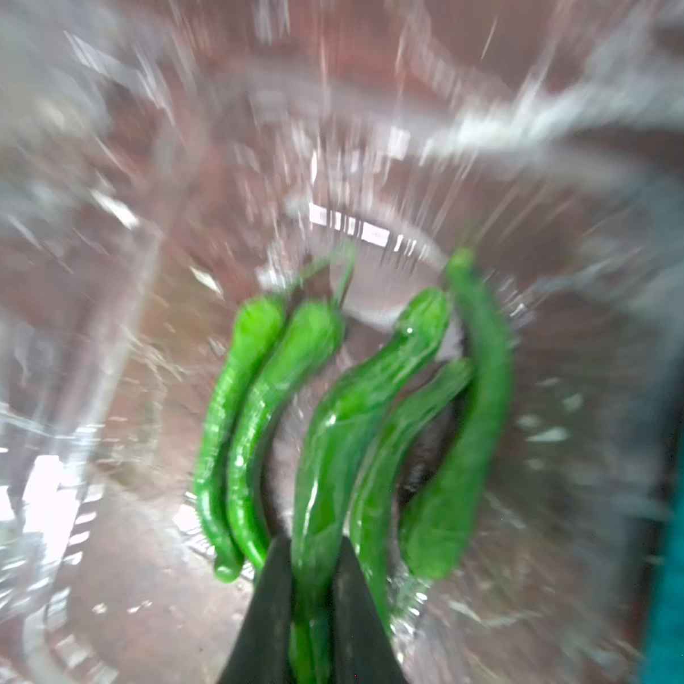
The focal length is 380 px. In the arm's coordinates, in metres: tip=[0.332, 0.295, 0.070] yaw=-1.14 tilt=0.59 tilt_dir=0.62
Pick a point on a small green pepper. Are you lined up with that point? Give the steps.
Small green pepper: pixel (369, 516)
Where the gripper would land: (310, 556)
Gap right in the picture: about 0.015 m
Gap up in the picture: about 0.000 m
Picture right, in the arm's axes = (cos(yaw), sin(yaw)) = (cos(-1.14), sin(-1.14)) = (0.418, -0.909)
Picture up, in the arm's axes = (-sin(yaw), cos(yaw)) = (0.909, 0.418)
Move = gap right * picture right + gap up * picture up = 0.015 * (0.418, -0.909) + 0.000 * (0.909, 0.418) = (0.006, -0.014) m
Target = tip + move = (0.332, 0.295) + (0.006, -0.014) = (0.338, 0.281) m
Length of the move = sqrt(0.006^2 + (-0.014)^2) = 0.015 m
Lined up (within 0.02 m)? 0.015 < 0.02, so yes
